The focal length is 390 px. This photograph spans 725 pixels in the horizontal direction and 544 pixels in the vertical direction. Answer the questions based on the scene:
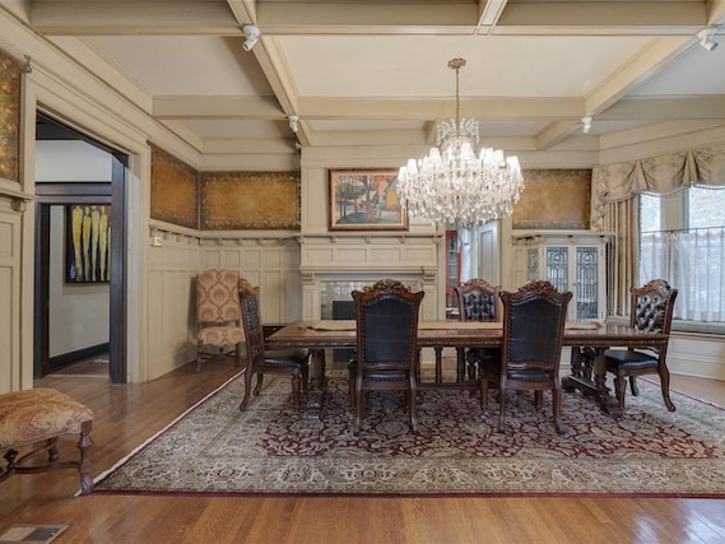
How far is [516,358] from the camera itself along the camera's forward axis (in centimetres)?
285

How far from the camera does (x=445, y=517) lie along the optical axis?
1.87 m

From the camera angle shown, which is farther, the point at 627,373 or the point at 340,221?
the point at 340,221

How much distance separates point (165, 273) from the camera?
15.8 feet

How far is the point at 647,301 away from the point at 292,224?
442cm

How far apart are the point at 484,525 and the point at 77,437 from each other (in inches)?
113

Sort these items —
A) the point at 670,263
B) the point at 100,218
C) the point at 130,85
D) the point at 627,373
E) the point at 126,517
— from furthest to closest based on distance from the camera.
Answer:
1. the point at 100,218
2. the point at 670,263
3. the point at 130,85
4. the point at 627,373
5. the point at 126,517

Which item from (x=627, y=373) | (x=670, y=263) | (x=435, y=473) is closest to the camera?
(x=435, y=473)

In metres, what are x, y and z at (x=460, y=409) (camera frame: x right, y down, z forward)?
(0.84, 1.18, 3.36)

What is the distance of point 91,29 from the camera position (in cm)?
280

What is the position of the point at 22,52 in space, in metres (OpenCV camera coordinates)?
(-2.35, -1.52, 2.77)

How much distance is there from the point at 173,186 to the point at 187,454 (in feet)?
11.8

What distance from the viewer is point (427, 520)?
1.85 meters

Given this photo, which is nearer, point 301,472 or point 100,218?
point 301,472

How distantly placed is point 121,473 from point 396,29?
3347 millimetres

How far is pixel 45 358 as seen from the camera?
4.67 metres

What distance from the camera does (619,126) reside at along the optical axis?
16.7 feet

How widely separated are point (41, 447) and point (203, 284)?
3071 millimetres

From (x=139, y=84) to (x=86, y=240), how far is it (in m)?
2.66

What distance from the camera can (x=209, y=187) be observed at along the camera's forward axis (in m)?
5.83

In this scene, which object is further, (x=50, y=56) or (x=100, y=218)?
(x=100, y=218)

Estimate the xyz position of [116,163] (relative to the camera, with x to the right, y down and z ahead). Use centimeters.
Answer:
(-265, -117, 431)

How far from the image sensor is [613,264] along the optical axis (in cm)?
528
